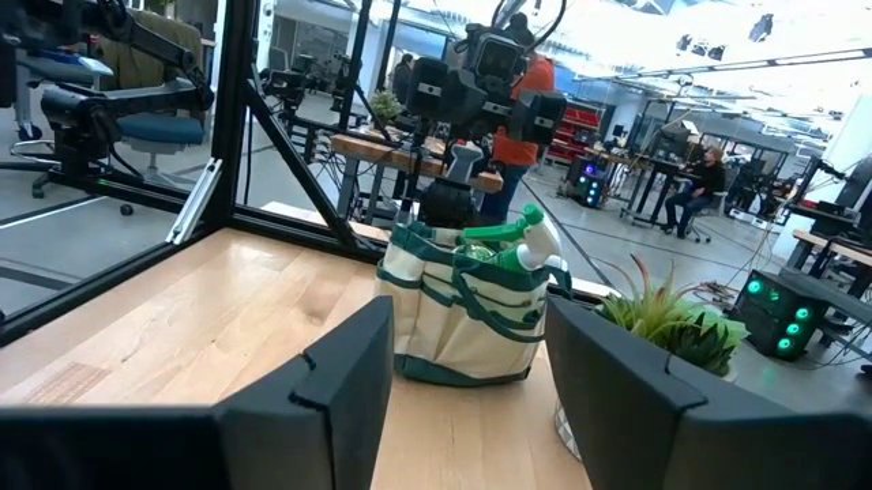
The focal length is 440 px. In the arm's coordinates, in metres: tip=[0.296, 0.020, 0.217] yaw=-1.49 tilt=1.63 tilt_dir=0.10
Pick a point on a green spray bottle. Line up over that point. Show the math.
Green spray bottle: pixel (537, 242)
Going straight down, the gripper lands: below the picture
Error right in the picture ≈ 0.094 m
Error up in the picture ≈ 0.281 m
Picture right, in the arm's axes = (cos(yaw), sin(yaw)) = (cos(-1.49), sin(-1.49)) = (0.081, -0.997)
Picture up, in the arm's axes = (-sin(yaw), cos(yaw)) = (0.997, 0.081)
Move = error right × picture right + error up × picture up = 0.094 × (0.081, -0.997) + 0.281 × (0.997, 0.081) = (0.288, -0.071) m
New position = tip + move = (0.296, 0.020) + (0.288, -0.071) = (0.584, -0.051) m
Length of the move = √(0.288² + (-0.071)²) = 0.297 m
Lined up before the move (within 0.02 m)? 0.297 ≥ 0.02, so no
